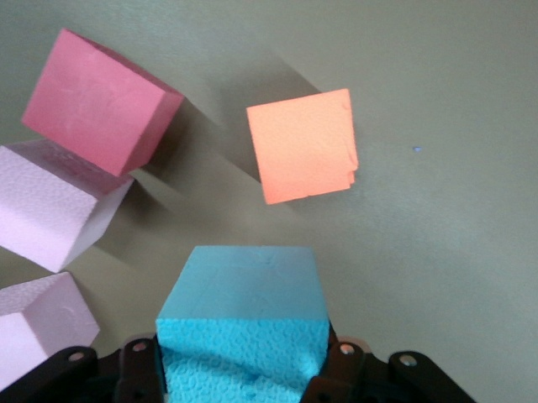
How broad is the orange block at x=303, y=136, in centimeters?

Approx. 5.9 centimetres

the light blue block at x=244, y=319 vs the pink block at x=96, y=104, which is further away

The pink block

Give me the depth of the orange block at x=303, y=136. Give it in centimeters.

Approx. 19.0 centimetres

